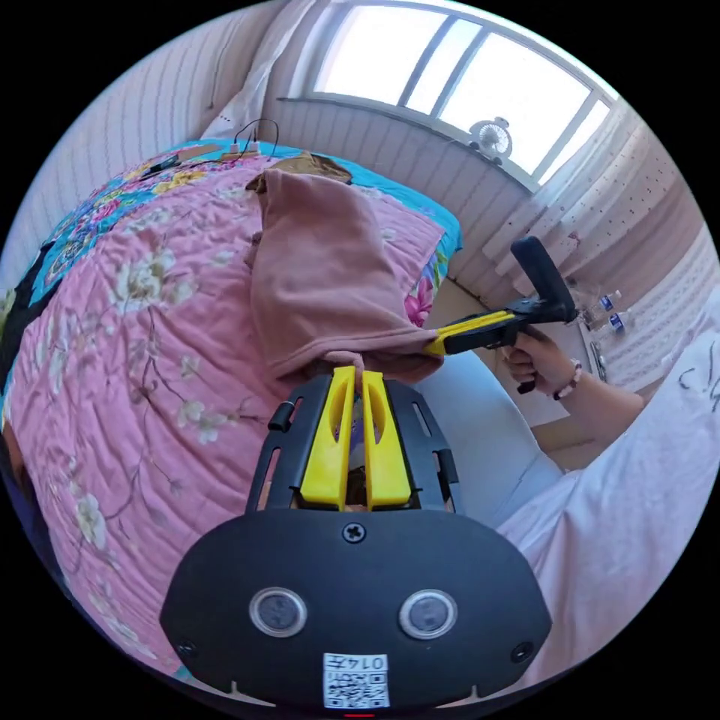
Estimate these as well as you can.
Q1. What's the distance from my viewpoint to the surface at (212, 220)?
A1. 34.3 cm

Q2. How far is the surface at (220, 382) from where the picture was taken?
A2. 23.4 cm

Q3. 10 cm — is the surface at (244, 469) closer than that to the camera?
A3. no

